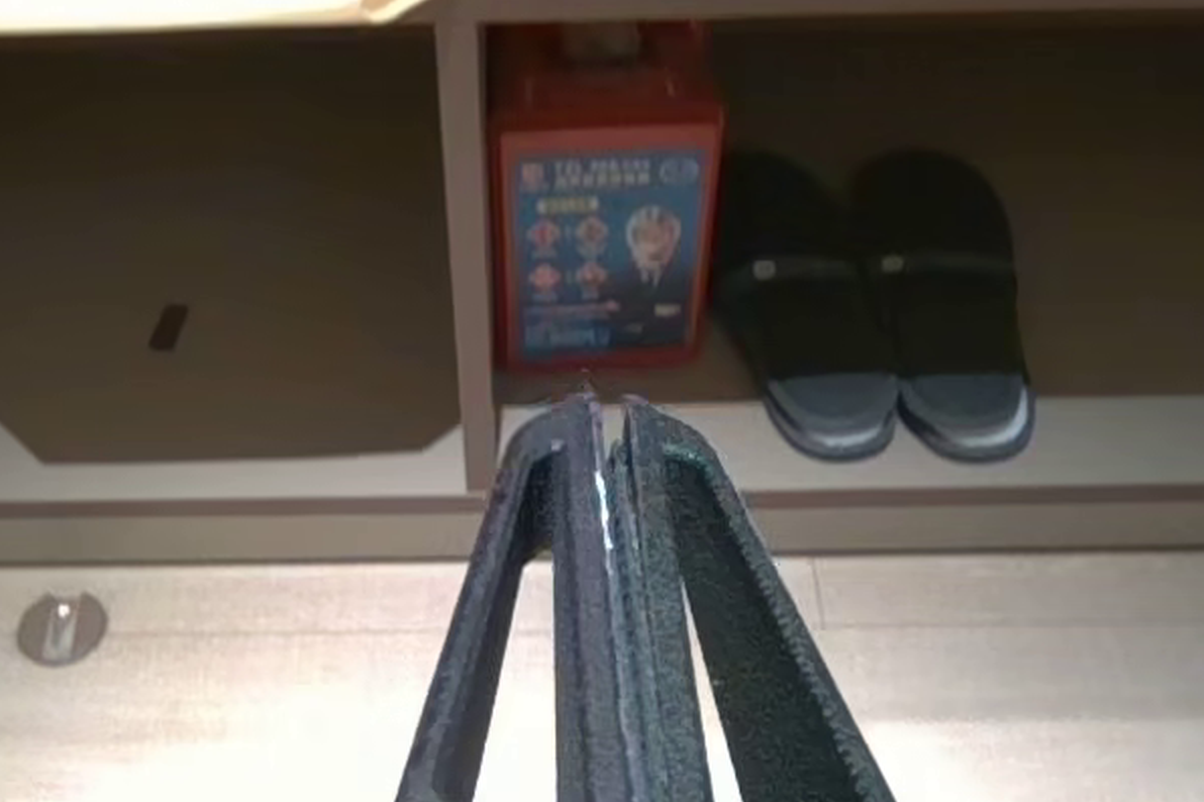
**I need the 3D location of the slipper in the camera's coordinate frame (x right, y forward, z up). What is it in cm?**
(19.7, 89.2, 14.6)

